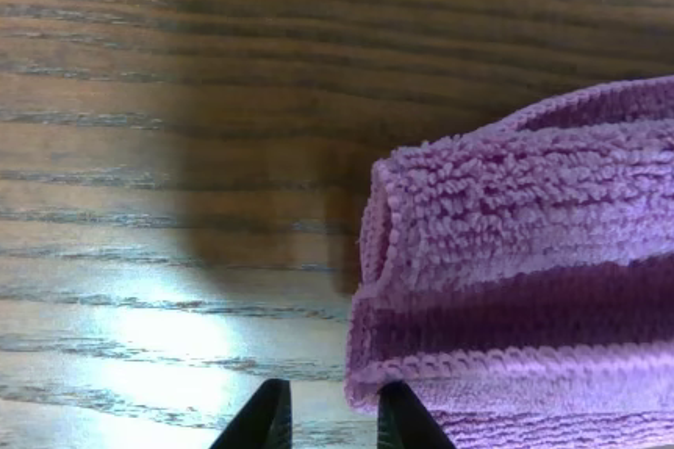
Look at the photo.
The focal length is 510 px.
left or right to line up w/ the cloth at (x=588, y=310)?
Right.

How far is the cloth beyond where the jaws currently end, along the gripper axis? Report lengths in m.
0.012 meters.

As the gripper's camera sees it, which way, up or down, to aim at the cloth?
Up.

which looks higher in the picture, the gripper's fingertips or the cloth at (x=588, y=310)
The cloth at (x=588, y=310).

